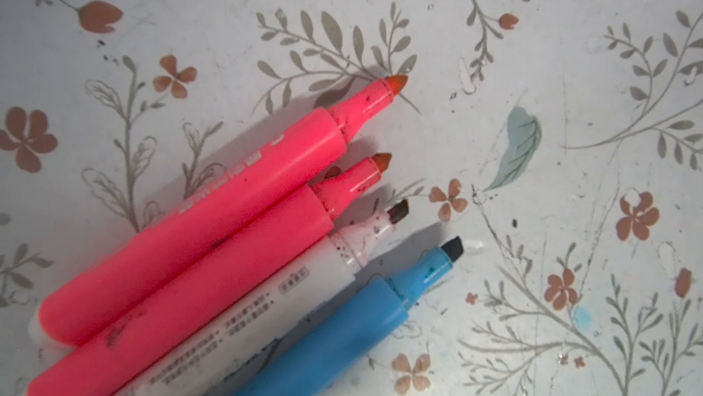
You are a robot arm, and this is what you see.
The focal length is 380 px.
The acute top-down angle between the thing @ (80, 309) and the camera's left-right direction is 34 degrees.
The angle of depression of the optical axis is 81 degrees.
